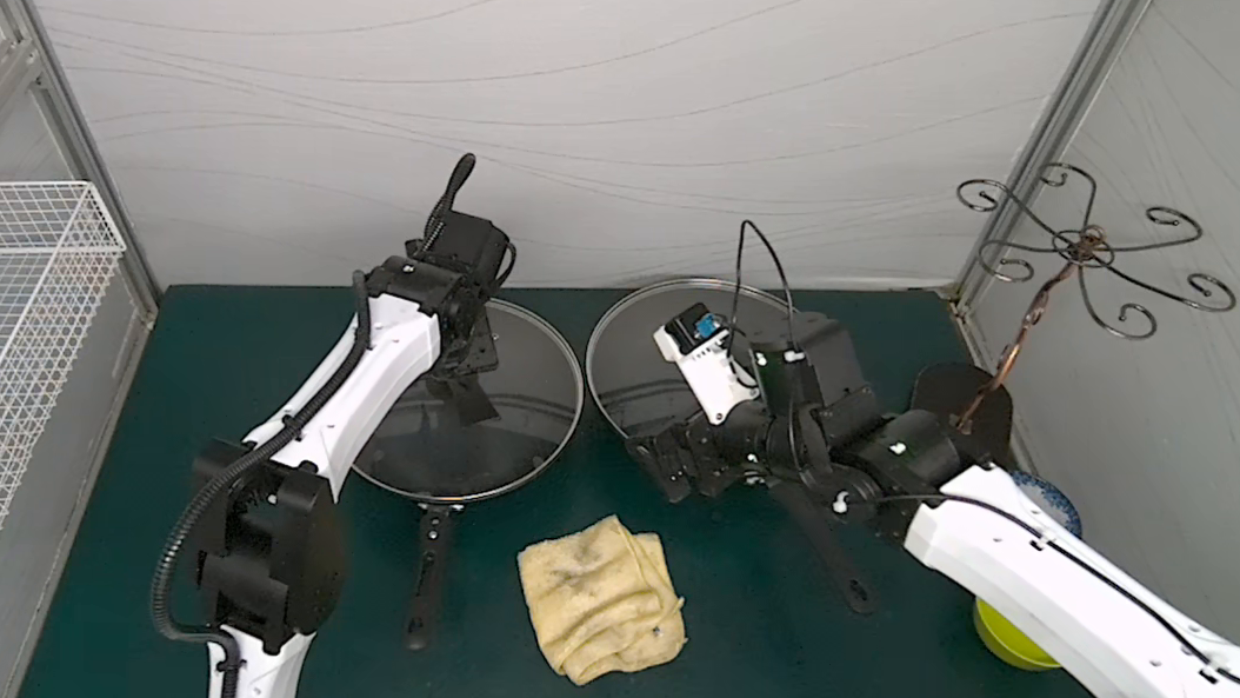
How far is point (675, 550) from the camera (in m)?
0.970
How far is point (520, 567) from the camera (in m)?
0.953
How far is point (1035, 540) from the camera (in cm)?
49.7
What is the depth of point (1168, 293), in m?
0.784
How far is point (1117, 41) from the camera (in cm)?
95.0
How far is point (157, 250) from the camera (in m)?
1.208
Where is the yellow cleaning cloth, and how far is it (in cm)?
(602, 599), 92.4 cm
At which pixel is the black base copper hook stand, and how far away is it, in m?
(1071, 241), 0.844 m
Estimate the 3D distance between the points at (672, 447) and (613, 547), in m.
0.295
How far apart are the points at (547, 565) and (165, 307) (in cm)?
68.8
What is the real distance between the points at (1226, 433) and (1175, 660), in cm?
50.6
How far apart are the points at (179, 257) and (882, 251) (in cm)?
98.9
